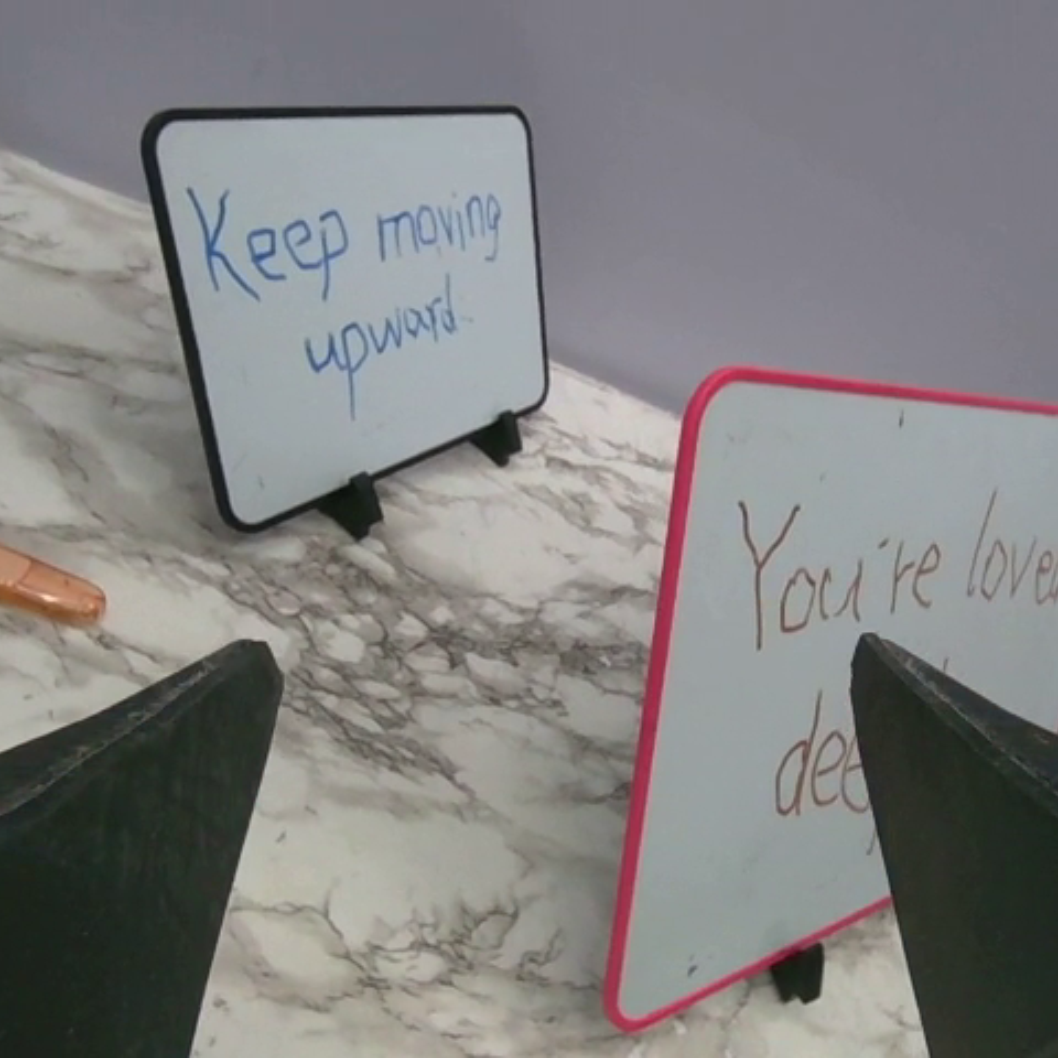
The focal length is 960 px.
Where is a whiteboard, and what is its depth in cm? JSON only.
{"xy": [342, 214], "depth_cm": 52.6}
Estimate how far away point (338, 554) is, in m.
0.560
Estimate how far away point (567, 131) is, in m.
0.692
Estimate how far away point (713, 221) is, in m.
0.753
